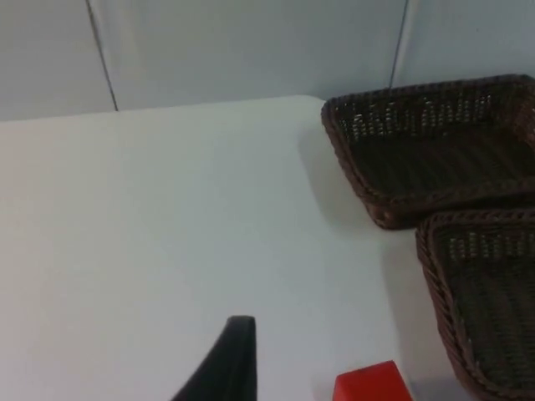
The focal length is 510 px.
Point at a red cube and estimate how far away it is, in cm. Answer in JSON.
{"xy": [372, 384], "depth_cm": 39.1}
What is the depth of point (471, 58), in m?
0.74
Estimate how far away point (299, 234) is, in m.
0.56
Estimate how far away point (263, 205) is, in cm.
58.5
